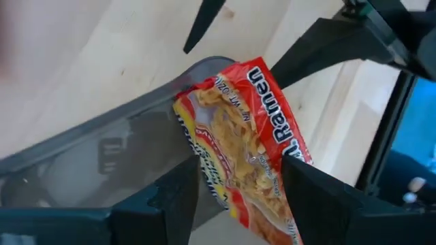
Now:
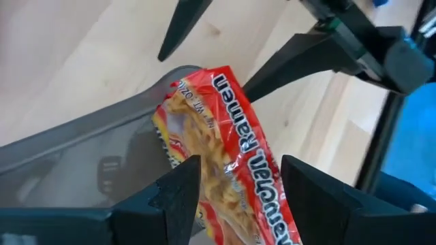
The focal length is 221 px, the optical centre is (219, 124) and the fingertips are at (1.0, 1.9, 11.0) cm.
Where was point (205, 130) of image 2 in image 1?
[240, 122]
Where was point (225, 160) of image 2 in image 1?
[259, 150]
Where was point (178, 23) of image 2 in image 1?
[202, 20]
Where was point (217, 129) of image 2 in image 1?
[253, 122]
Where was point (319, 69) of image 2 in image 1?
[348, 57]
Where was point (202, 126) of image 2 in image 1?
[237, 119]
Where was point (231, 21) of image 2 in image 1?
[245, 2]
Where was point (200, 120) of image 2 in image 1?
[234, 112]
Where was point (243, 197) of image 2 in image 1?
[276, 184]
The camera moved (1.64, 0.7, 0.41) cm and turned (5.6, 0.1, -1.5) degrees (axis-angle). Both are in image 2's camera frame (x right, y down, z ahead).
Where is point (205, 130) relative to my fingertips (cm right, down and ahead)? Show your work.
Match in image 1: (240, 122)
Lens distortion: small
Without the rotation = (240, 122) rotated by (-5.6, -0.1, 1.5) degrees = (239, 144)
Disparity in x = 239 - 205 = 34 px
Pixels from centre = 239 - 219 = 20 px
Depth = (focal length · move right - pixels from centre · move ahead) / disparity = (221 · 1.64 - 20 · 0.41) / 34 = (362.44 - 8.2) / 34 = 354.24 / 34 = 10.4 cm
Right of the camera = (x - centre x) · depth / focal length = (205 - 219) · 10.4 / 221 = -0.7 cm
Down from the camera = (y - centre y) · depth / focal length = (130 - 124) · 10.4 / 221 = 0.3 cm
From the fingertips = (right, down, depth) - fingertips = (-0.7, 0.3, 10.4) - (1.0, 1.9, 11.0) = (-1.7, -1.6, -0.6) cm
Between the fingers? maybe
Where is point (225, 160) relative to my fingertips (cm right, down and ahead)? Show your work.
Match in image 1: (259, 150)
Lens distortion: small
Without the rotation = (259, 150) rotated by (-5.6, -0.1, 1.5) degrees = (258, 173)
Disparity in x = 258 - 225 = 33 px
Pixels from centre = 258 - 219 = 39 px
Depth = (focal length · move right - pixels from centre · move ahead) / disparity = (221 · 1.64 - 39 · 0.41) / 33 = (362.44 - 15.99) / 33 = 346.45 / 33 = 10.5 cm
Right of the camera = (x - centre x) · depth / focal length = (225 - 219) · 10.5 / 221 = 0.3 cm
Down from the camera = (y - centre y) · depth / focal length = (160 - 124) · 10.5 / 221 = 1.7 cm
From the fingertips = (right, down, depth) - fingertips = (0.3, 1.7, 10.5) - (1.0, 1.9, 11.0) = (-0.7, -0.2, -0.5) cm
Between the fingers? yes
